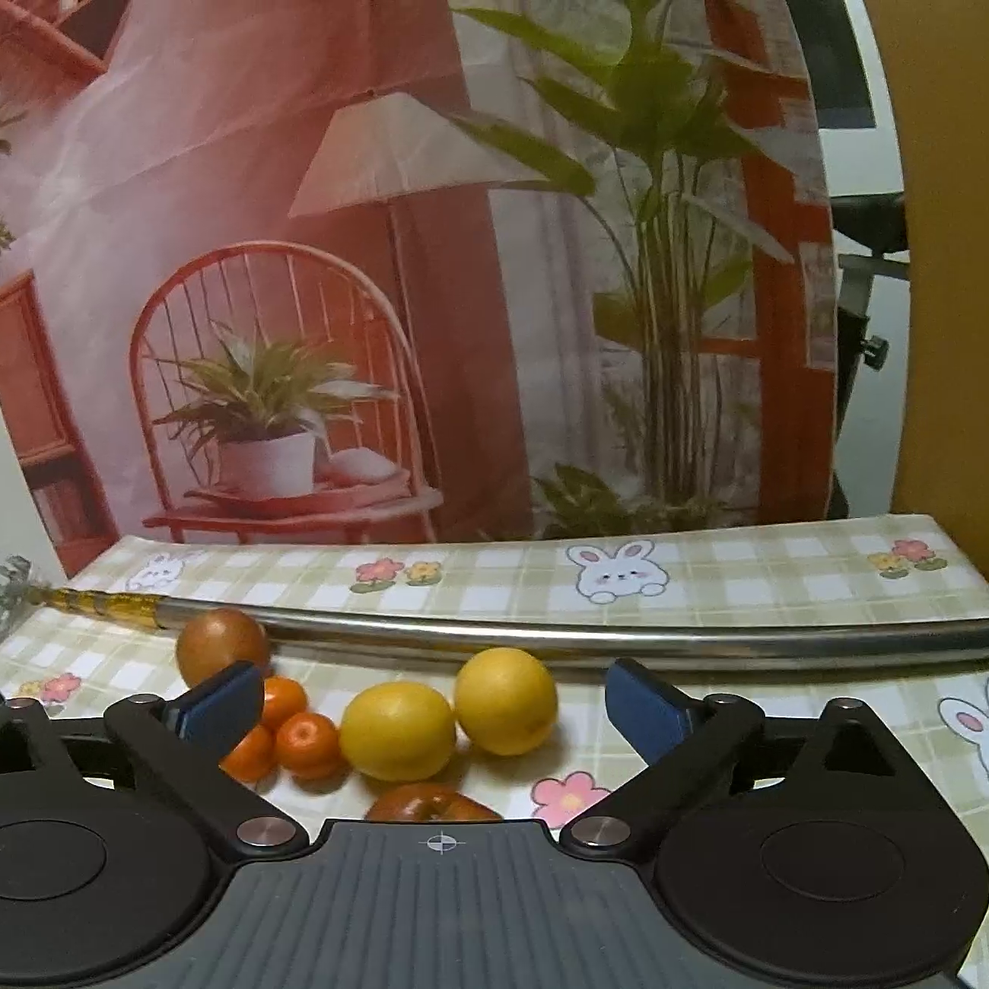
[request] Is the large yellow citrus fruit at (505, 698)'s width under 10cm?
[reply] Yes
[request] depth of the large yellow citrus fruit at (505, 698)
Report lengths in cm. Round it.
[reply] Roughly 27cm
